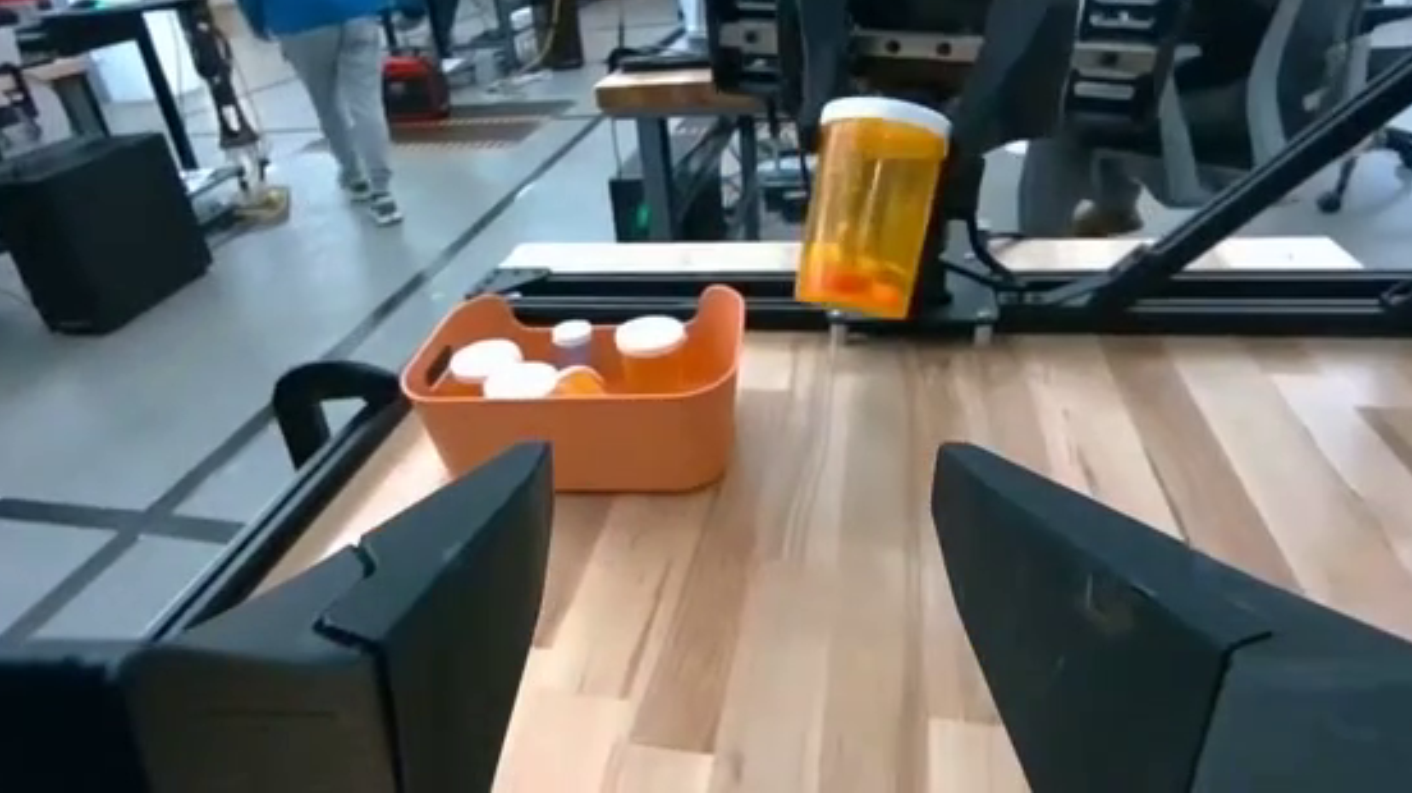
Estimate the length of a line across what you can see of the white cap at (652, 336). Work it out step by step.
Actual size ≈ 4.2 cm
Edge pixels: (617, 336), (684, 336)
Size in the image = 684 − 617 = 67 px
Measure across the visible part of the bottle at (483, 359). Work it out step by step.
Actual size ≈ 4.6 cm
Edge pixels: (451, 384), (508, 341)
Size in the image = √((508 − 451)² + (384 − 341)²) = 71 px
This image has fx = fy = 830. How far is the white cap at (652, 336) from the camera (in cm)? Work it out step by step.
Depth = focal length × actual size ÷ size in the image = 830 × 4.2 ÷ 67 = 52.0 cm
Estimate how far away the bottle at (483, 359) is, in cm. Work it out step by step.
Depth = focal length × actual size ÷ size in the image = 830 × 4.6 ÷ 71 = 53.8 cm
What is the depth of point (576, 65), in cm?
572.2
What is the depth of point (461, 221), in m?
3.438
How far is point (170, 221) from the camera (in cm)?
302.2
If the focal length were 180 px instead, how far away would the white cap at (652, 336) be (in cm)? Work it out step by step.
Depth = focal length × actual size ÷ size in the image = 180 × 4.2 ÷ 67 = 11.3 cm
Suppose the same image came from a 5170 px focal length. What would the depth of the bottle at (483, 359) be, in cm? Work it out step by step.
Depth = focal length × actual size ÷ size in the image = 5170 × 4.6 ÷ 71 = 335.0 cm
